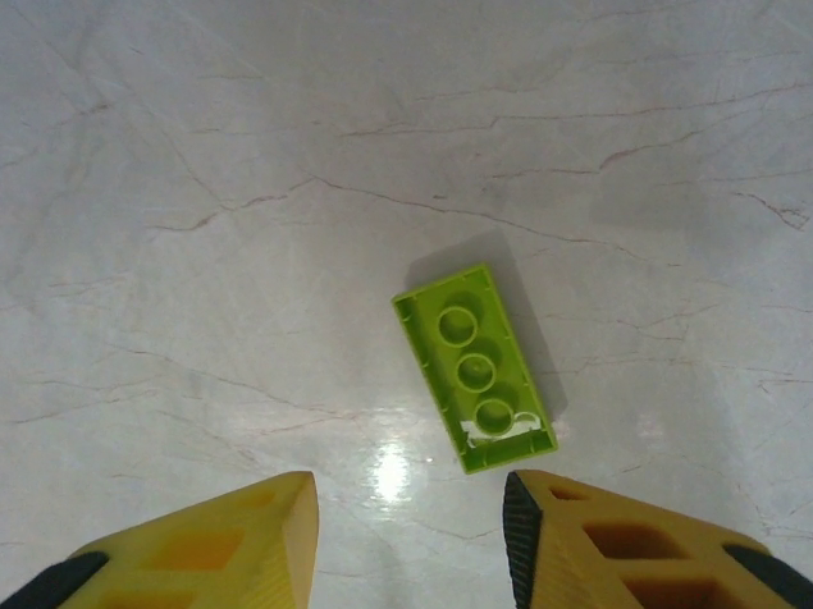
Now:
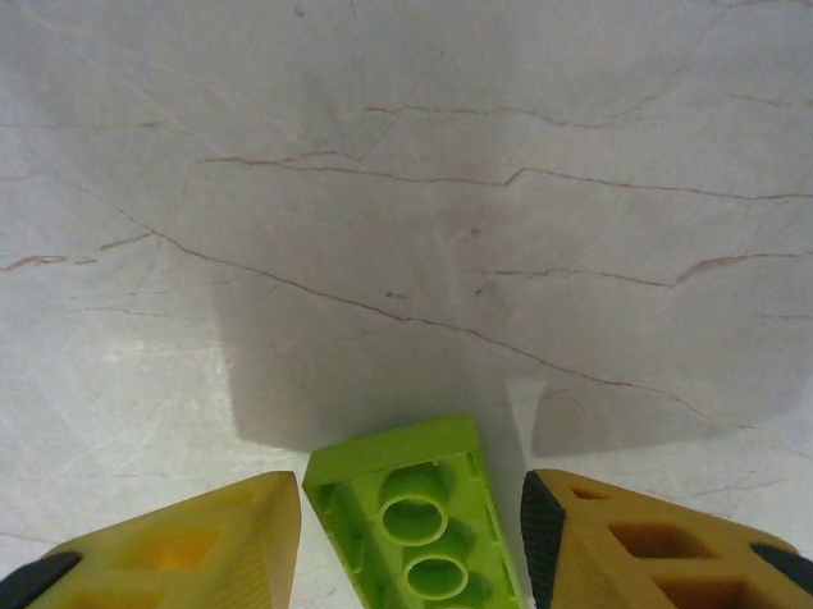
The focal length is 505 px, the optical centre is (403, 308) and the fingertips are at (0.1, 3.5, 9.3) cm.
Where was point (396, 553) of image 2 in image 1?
[449, 354]
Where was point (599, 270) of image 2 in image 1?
[551, 168]
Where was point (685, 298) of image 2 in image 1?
[607, 179]
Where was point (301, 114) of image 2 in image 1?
[384, 106]
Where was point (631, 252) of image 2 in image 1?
[567, 155]
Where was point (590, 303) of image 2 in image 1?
[550, 189]
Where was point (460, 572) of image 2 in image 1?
[491, 372]
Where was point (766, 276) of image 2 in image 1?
[654, 159]
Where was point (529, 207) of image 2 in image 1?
[505, 137]
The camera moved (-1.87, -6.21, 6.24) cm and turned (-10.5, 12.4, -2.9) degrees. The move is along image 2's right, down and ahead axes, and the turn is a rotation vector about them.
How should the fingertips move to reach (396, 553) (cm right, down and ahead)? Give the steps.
Match in image 1: (449, 354)
Lens distortion: small
Corrected for the turn = (449, 354) rotated by (10.5, -12.4, 2.9) degrees = (339, 260)
Shift in y = 260 − 553 = -293 px
Pixels from centre = 260 − 308 = -48 px
Depth = (focal length × move down − pixels from centre × move ahead) ÷ shift = (505 × (-6.21) − (-48) × 6.24) ÷ (-293) = (-3136.05 − (-299.52)) ÷ (-293) = -2836.53 ÷ (-293) = 9.7 cm
Right of the camera = (x − centre x) × depth ÷ focal length = (396 − 403) × 9.7 ÷ 505 = -0.1 cm
Down from the camera = (y − centre y) × depth ÷ focal length = (553 − 308) × 9.7 ÷ 505 = 4.7 cm
From the fingertips = (right, down, depth) − fingertips = (-0.1, 4.7, 9.7) − (0.1, 3.5, 9.3) = (-0.2, 1.2, 0.4) cm
If I closed now, would that point be between the fingertips? maybe
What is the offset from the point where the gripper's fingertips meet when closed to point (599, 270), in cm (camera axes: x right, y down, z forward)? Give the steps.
Match in image 1: (551, 168)
Lens distortion: small
Corrected for the turn = (551, 168) rotated by (10.5, -12.4, 2.9) degrees = (453, 75)
Shift in y = 75 − 270 = -195 px
Pixels from centre = 75 − 308 = -233 px
Depth = (focal length × move down − pixels from centre × move ahead) ÷ shift = (505 × (-6.21) − (-233) × 6.24) ÷ (-195) = (-3136.05 − (-1453.92)) ÷ (-195) = -1682.13 ÷ (-195) = 8.6 cm
Right of the camera = (x − centre x) × depth ÷ focal length = (599 − 403) × 8.6 ÷ 505 = 3.3 cm
Down from the camera = (y − centre y) × depth ÷ focal length = (270 − 308) × 8.6 ÷ 505 = -0.6 cm
From the fingertips = (right, down, depth) − fingertips = (3.3, -0.6, 8.6) − (0.1, 3.5, 9.3) = (3.2, -4.1, -0.7) cm
If I closed now, would that point be between the fingertips? no
